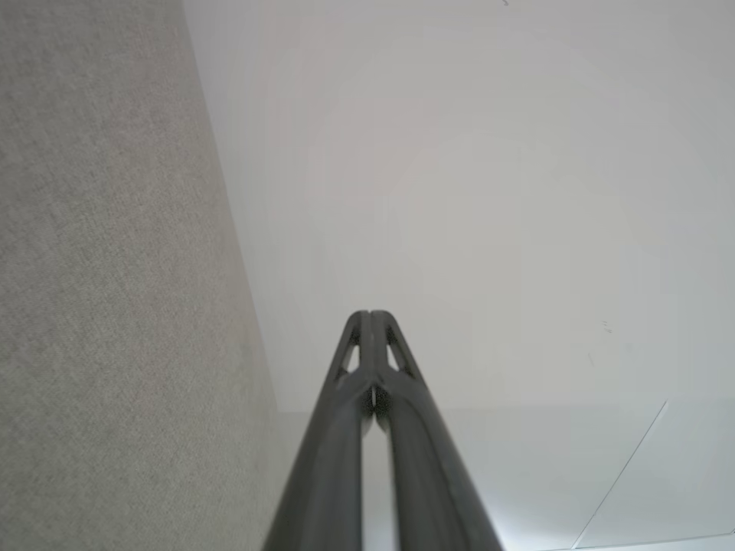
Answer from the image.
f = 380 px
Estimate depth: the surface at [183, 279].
28.6cm
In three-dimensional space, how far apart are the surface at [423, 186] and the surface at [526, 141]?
15.6cm
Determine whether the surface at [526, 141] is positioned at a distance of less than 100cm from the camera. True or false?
True
